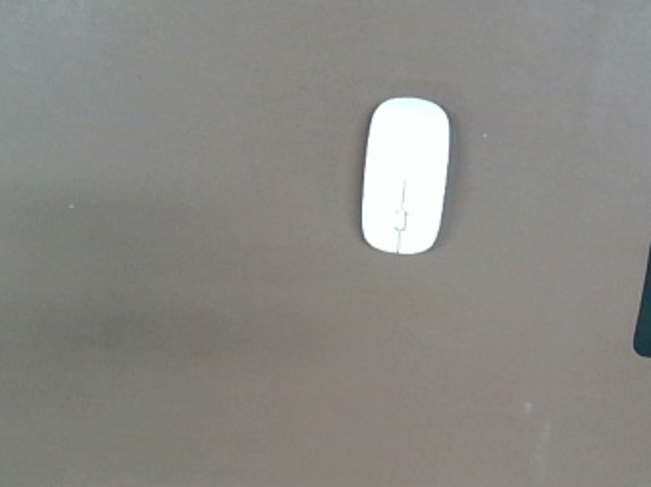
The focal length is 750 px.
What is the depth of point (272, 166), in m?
0.55
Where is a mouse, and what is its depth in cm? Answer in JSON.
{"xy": [409, 128], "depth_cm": 52.7}
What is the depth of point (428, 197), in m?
0.53
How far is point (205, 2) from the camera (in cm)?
52.3
